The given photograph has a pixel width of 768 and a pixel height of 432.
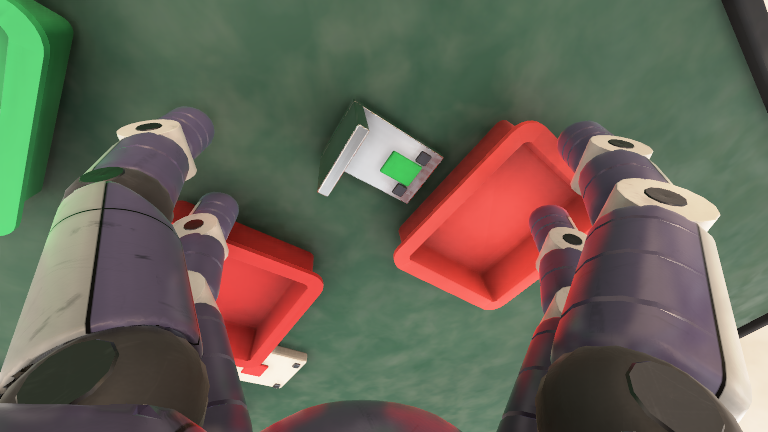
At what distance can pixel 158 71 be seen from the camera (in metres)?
0.185

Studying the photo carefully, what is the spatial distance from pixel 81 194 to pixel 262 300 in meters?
0.239

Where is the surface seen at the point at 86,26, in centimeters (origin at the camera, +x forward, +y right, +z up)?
(16.9, -16.7, 10.6)

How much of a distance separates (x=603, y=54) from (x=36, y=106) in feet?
1.127

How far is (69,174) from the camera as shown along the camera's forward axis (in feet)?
0.701

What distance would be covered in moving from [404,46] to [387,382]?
0.435 metres

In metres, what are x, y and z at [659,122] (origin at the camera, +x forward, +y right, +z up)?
(0.251, 0.230, 0.078)

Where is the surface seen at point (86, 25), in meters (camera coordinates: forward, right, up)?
(0.168, -0.166, 0.107)

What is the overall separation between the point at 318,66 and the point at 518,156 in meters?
0.170

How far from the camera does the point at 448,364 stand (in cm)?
43.7

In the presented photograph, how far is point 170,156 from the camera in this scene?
131 millimetres

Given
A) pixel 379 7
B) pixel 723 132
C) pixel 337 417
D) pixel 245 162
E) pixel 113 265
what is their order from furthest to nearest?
1. pixel 723 132
2. pixel 245 162
3. pixel 379 7
4. pixel 113 265
5. pixel 337 417

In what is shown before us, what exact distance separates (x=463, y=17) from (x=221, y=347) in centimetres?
22.3

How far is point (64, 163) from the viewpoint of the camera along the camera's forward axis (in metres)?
0.209

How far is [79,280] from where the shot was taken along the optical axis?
6.2cm

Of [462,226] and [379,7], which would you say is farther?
[462,226]

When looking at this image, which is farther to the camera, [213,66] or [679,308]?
[213,66]

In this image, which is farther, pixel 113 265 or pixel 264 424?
pixel 264 424

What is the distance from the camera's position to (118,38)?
0.569 feet

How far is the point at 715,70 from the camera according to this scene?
231 millimetres

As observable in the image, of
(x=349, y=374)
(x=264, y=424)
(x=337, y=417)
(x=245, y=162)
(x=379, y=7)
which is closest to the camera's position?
(x=337, y=417)

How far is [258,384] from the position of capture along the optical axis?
0.403 meters

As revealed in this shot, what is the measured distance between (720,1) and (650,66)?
0.163 ft
